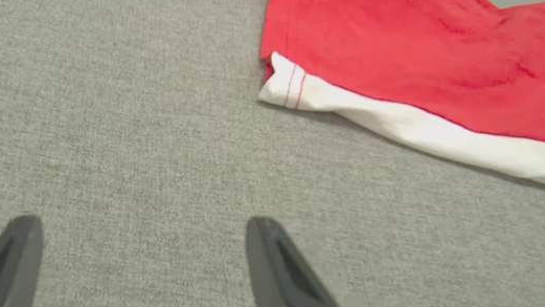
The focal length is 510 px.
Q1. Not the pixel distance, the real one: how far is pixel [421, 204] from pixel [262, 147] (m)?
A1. 0.066 m

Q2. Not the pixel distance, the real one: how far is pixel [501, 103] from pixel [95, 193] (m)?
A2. 0.206 m

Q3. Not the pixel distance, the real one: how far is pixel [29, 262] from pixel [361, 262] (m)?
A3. 0.130 m

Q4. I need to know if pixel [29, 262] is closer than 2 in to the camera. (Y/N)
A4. N

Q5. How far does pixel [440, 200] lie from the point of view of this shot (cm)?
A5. 22.9 cm

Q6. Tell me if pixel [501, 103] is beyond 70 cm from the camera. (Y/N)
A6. N

